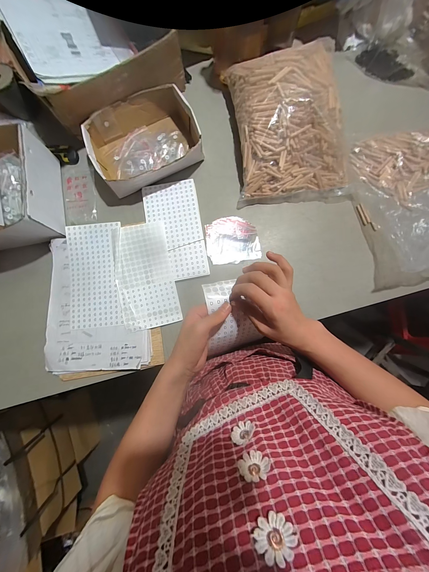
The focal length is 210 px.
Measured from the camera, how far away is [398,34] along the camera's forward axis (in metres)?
0.578

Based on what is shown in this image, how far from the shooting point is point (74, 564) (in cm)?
21.1

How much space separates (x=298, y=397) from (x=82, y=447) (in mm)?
1284

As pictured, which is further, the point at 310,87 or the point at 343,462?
the point at 310,87

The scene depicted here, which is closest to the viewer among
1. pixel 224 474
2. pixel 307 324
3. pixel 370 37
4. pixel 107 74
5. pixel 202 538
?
pixel 202 538

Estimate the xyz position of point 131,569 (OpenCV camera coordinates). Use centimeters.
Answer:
(-6.4, 21.7, 16.4)

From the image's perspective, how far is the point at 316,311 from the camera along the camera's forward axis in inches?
18.43

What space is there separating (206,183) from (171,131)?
0.167 meters

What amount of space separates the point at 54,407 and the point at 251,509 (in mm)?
1168

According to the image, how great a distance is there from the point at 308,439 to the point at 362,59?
89.0cm

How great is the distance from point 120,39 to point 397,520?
0.848 meters

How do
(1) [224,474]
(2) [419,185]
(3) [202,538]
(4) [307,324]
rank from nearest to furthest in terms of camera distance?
1. (3) [202,538]
2. (1) [224,474]
3. (4) [307,324]
4. (2) [419,185]

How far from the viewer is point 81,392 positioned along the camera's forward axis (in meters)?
1.082

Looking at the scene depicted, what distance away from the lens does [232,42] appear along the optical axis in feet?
1.648

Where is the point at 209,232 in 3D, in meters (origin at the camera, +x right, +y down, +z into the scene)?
(-0.011, -0.124, 0.492)

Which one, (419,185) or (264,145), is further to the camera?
(419,185)

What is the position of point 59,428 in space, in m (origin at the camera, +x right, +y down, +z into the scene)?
(-0.697, 0.639, 0.961)

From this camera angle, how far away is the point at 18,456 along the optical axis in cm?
73.3

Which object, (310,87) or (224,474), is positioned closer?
(224,474)

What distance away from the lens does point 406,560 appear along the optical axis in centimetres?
12.9

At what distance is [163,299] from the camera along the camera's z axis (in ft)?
1.552

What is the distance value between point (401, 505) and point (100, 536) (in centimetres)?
28.1

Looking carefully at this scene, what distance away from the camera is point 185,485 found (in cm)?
19.4
